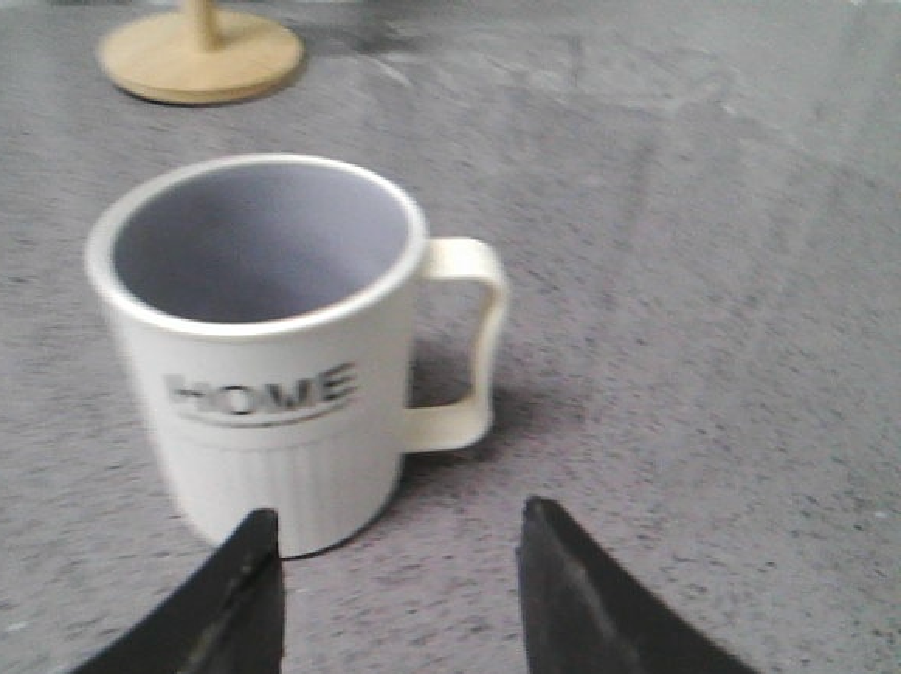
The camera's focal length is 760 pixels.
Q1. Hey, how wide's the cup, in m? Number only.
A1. 0.103

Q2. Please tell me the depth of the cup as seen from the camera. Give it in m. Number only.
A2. 0.247

